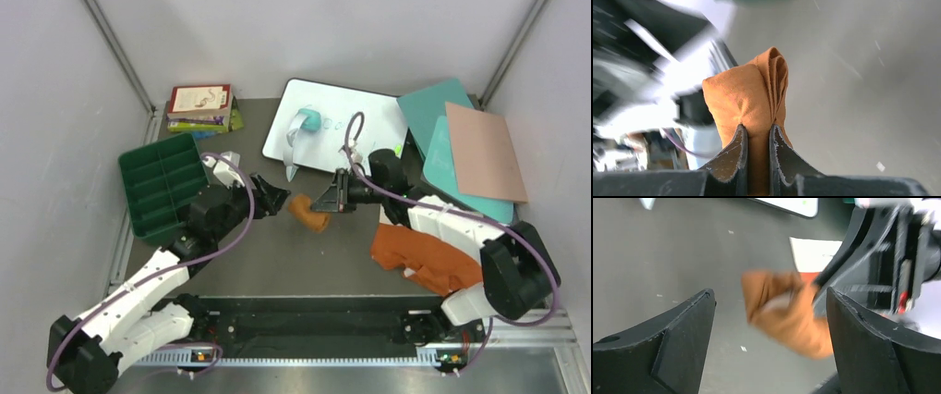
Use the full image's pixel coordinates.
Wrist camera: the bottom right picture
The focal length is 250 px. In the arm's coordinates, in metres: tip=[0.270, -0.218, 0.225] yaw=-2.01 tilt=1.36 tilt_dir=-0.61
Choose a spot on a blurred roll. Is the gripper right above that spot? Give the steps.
Blurred roll: at (783, 312)
Spot straight below the gripper: (665, 333)
Offset right in the image: about 0.030 m
Offset up in the image: about -0.003 m
Image right, in the arm's axes = (cos(yaw), sin(yaw)) = (cos(-2.01), sin(-2.01)) = (-0.425, -0.905)
Image up, in the arm's axes = (-sin(yaw), cos(yaw)) = (0.905, -0.425)
Move = offset right * image right + offset up * image up = 0.030 * (-0.425, -0.905) + (-0.003) * (0.905, -0.425) = (-0.015, -0.026) m
Target = tip + move = (0.270, -0.218) + (-0.015, -0.026) = (0.255, -0.244) m
Distance to move = sqrt((-0.015)^2 + (-0.026)^2) = 0.030 m
Lined up (within 0.02 m)? 0.030 >= 0.02, so no
